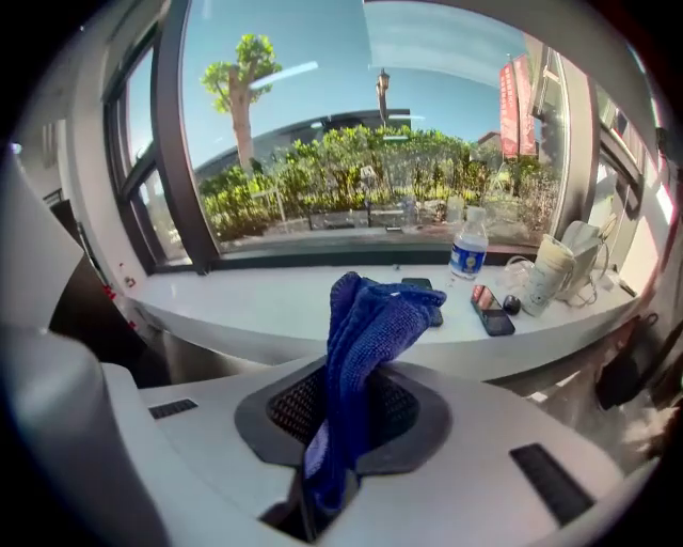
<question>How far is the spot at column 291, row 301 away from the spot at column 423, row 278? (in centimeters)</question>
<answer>My estimate is 38 cm.</answer>
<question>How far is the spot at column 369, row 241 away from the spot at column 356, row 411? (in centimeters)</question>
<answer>My estimate is 53 cm.</answer>
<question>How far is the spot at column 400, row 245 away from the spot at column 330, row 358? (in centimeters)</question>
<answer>My estimate is 50 cm.</answer>
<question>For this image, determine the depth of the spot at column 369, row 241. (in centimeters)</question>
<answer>56 cm.</answer>
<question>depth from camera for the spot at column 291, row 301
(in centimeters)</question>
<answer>Maybe 43 cm.</answer>
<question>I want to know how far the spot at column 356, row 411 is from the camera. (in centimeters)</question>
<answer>Somewhere near 8 cm.</answer>
